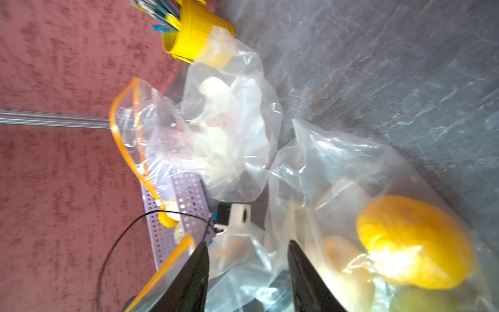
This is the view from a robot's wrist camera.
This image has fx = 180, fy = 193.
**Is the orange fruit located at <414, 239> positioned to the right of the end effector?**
yes

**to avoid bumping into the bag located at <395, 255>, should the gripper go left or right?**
left

